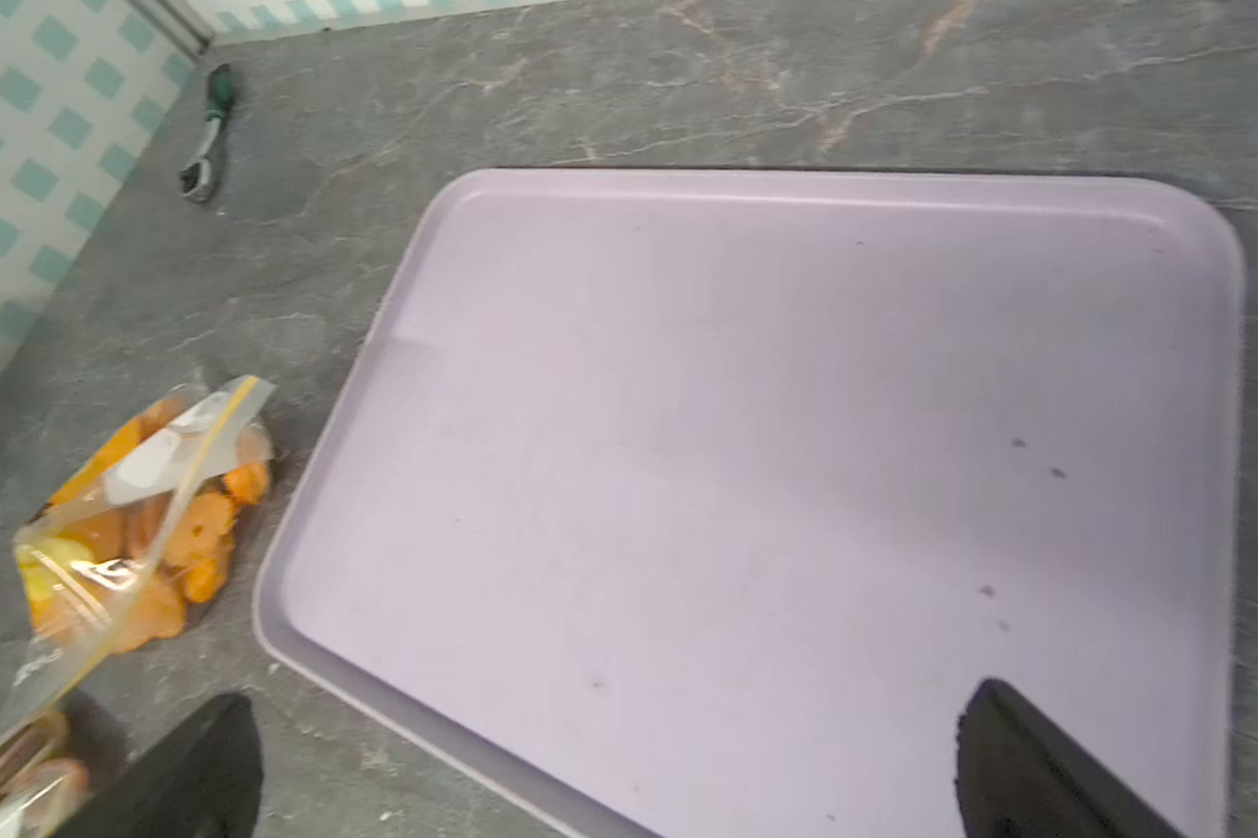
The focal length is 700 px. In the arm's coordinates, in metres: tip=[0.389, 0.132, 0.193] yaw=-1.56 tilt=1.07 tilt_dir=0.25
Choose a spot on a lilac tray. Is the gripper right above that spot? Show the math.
Lilac tray: pixel (805, 447)
Where the gripper would land: (814, 793)
Error right in the image: about 0.014 m
Error up in the image: about 0.113 m
Image right, in the arm's axes = (cos(yaw), sin(yaw)) = (cos(-1.56), sin(-1.56)) = (0.011, -1.000)
Image up, in the arm's axes = (-sin(yaw), cos(yaw)) = (1.000, 0.011)
Move = error right * image right + error up * image up = 0.014 * (0.011, -1.000) + 0.113 * (1.000, 0.011) = (0.113, -0.013) m
New position = tip + move = (0.389, 0.132) + (0.113, -0.013) = (0.502, 0.119) m
Distance to move = sqrt(0.113^2 + (-0.013)^2) = 0.114 m
Lined up (within 0.02 m)? 0.114 >= 0.02, so no
